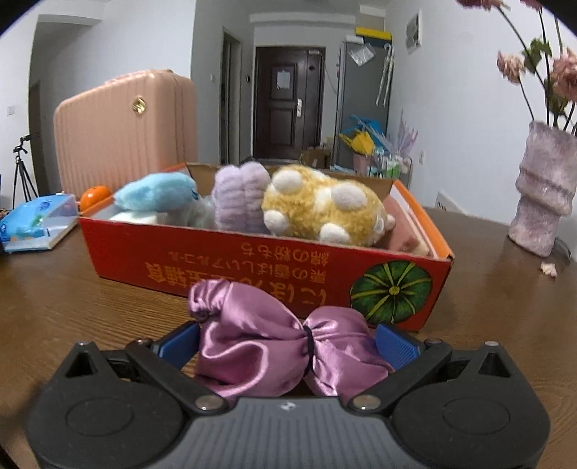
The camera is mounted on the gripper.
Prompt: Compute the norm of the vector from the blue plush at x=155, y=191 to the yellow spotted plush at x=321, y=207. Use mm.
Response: 152 mm

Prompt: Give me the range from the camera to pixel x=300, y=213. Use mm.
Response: 198 mm

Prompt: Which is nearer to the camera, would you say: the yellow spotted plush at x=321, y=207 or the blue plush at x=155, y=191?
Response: the yellow spotted plush

